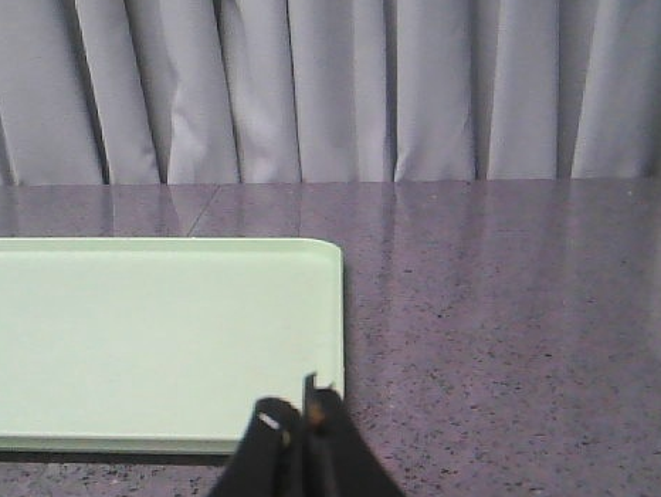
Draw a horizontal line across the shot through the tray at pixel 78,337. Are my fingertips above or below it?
In the shot, the fingertips are below the tray at pixel 78,337.
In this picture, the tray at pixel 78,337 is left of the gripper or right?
The tray at pixel 78,337? left.
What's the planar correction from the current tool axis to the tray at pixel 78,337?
It's 12.5 centimeters left and 11.5 centimeters down.
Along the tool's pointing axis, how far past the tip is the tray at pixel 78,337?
About 26.4 centimeters.
